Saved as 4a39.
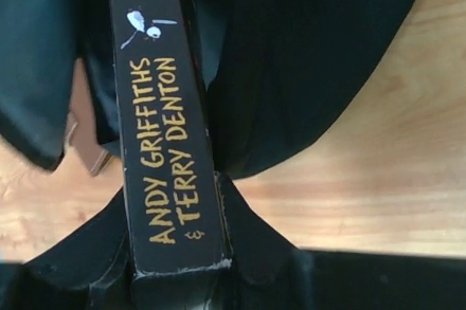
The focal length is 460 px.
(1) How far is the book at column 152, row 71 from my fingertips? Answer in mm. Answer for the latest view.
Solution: 61 mm
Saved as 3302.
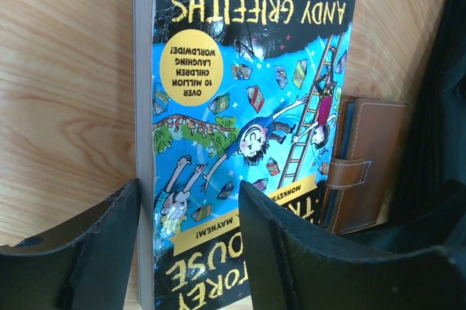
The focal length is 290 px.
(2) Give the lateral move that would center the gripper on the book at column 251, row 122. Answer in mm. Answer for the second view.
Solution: 31 mm right
